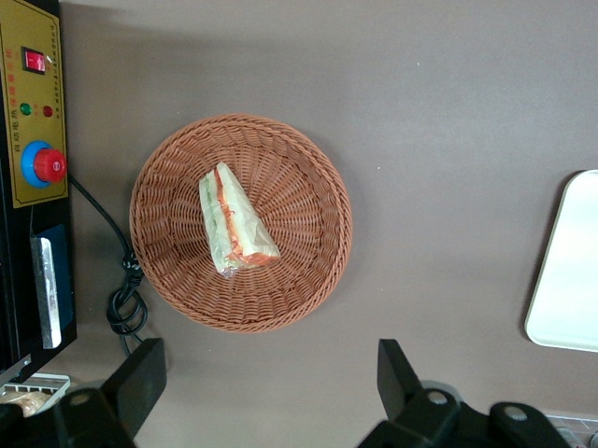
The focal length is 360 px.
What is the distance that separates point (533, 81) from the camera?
0.465 m

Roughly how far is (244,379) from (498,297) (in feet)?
1.361

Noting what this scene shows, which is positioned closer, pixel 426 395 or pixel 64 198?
pixel 426 395

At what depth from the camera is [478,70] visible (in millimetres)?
465

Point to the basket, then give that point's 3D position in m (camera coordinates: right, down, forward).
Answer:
(309,160), at (0.010, -0.086, 0.451)

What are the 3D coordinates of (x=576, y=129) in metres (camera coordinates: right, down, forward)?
(0.364, -0.132, 0.477)

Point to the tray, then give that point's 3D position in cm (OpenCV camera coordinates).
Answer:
(570, 271), at (38.8, 6.1, 51.9)

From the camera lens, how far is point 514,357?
55.9 centimetres

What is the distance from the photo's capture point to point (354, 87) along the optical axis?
0.476 meters

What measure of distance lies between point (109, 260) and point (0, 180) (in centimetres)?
18.9

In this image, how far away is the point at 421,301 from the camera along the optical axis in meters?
0.543

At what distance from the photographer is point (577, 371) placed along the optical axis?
560 mm

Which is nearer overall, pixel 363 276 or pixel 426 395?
pixel 426 395

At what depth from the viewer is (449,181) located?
0.500m

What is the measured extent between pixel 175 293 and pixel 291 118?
0.289 metres

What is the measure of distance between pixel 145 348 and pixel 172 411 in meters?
0.563

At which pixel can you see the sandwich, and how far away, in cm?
(234, 221), 42.3 cm

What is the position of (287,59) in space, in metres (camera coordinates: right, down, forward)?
(-0.019, -0.222, 0.471)

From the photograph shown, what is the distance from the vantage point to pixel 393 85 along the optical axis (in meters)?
0.473

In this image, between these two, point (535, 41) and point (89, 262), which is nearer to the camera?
point (535, 41)
